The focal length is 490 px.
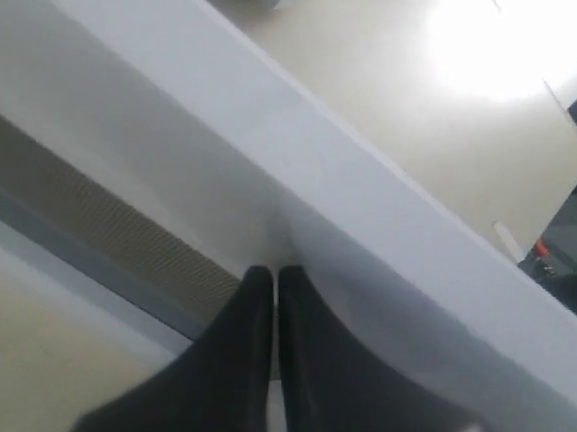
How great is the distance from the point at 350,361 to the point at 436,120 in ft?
1.81

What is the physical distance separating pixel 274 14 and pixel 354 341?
47.4cm

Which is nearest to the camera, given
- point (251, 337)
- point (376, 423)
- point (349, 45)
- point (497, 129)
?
point (376, 423)

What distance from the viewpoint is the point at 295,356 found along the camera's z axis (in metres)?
0.07

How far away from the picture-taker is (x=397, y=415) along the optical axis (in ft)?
0.18

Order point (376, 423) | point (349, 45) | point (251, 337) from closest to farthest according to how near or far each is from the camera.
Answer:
point (376, 423)
point (251, 337)
point (349, 45)

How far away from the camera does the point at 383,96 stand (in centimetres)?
54.5

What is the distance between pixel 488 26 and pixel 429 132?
274 millimetres

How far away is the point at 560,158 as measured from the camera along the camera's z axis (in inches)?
27.66

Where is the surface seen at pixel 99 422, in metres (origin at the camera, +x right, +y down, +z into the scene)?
(-0.021, 0.023, 0.055)

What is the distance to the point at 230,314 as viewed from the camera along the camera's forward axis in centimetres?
9.0

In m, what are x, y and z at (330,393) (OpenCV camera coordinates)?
(0.005, 0.022, 0.063)

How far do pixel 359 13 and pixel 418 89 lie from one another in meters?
0.12

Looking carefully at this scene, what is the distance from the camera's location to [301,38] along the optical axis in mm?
507

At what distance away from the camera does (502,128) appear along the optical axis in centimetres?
65.1

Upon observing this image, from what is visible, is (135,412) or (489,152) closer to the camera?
(135,412)

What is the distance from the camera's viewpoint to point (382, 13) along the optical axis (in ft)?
1.95

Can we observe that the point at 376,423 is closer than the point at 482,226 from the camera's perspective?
Yes

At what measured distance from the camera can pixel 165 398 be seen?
0.202 feet

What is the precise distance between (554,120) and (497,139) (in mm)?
163

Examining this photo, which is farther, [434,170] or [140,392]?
[434,170]

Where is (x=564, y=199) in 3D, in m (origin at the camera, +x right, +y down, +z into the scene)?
(0.371, -0.023, 0.670)
